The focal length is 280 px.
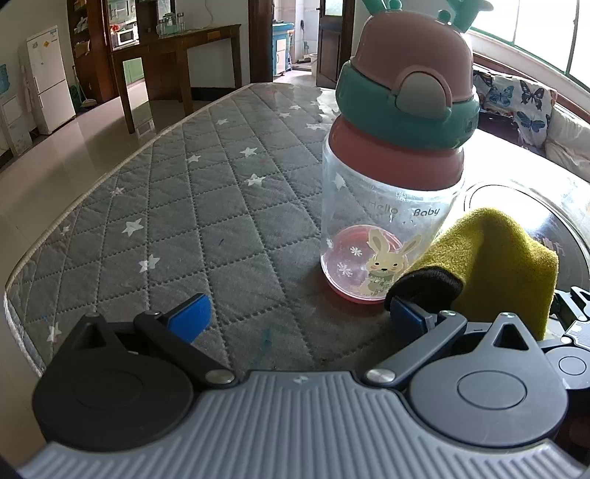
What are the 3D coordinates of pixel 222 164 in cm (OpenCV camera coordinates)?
(-10.3, -8.7, 34.1)

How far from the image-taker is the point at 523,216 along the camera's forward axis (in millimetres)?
295

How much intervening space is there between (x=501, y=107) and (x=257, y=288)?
1.855 metres

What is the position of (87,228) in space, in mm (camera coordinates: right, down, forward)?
(-257, -3, 255)

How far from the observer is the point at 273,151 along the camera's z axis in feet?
1.194

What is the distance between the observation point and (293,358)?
0.175 meters

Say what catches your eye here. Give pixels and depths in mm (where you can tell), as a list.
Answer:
- clear baby bottle [387,228]
- quilted grey table cover [207,206]: 283 mm

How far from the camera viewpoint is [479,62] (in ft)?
4.754

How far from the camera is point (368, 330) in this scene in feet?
0.627

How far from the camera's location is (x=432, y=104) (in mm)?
88

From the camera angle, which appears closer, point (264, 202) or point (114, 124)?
point (264, 202)

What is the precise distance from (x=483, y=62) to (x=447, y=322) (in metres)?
2.307

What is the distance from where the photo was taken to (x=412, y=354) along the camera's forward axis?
0.070 metres

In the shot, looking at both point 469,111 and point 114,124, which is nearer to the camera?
point 469,111

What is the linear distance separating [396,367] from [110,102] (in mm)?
4529

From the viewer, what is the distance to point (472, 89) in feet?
0.310

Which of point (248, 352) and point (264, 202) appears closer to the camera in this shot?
point (248, 352)

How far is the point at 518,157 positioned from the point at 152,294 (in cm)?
66.1
